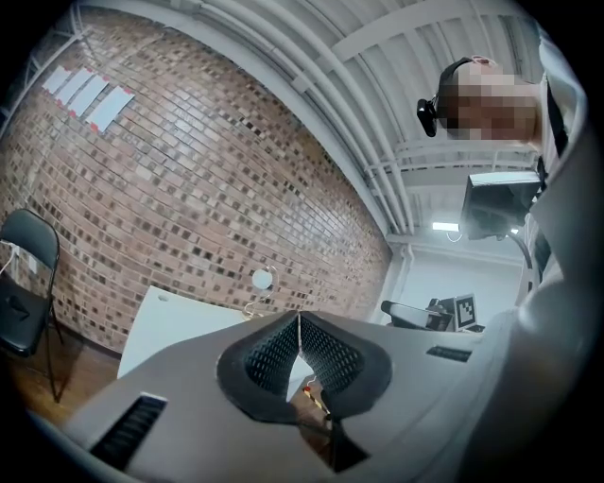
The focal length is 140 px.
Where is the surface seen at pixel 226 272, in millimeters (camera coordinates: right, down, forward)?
(-507, 212, 879)

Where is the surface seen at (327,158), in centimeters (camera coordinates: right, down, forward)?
(26.8, -86.3, 133.9)

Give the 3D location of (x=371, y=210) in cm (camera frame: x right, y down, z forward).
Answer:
(111.3, -49.3, 210.9)

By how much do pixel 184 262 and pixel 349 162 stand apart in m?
1.916

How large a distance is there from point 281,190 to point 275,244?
1.390 ft

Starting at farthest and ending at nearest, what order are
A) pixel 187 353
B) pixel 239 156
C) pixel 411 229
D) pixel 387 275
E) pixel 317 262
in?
pixel 387 275, pixel 411 229, pixel 317 262, pixel 239 156, pixel 187 353

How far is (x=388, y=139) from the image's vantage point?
52.84 inches

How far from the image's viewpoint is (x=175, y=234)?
652mm

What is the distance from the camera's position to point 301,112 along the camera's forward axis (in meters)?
1.049

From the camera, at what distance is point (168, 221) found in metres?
0.619

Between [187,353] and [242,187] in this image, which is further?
[242,187]

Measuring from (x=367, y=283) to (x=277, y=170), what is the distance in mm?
2310

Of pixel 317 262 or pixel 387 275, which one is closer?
pixel 317 262

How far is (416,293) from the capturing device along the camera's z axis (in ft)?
8.099

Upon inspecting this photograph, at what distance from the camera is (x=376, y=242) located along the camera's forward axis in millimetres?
2398

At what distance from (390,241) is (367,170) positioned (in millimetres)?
1829

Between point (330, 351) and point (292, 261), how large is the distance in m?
1.168

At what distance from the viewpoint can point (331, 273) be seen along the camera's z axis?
161.6 centimetres

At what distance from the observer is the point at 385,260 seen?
2.884m

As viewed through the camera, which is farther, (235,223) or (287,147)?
(287,147)

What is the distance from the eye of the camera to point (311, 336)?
8.8cm

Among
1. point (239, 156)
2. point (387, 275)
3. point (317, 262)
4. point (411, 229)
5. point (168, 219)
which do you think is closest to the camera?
point (168, 219)

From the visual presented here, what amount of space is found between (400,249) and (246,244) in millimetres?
3200
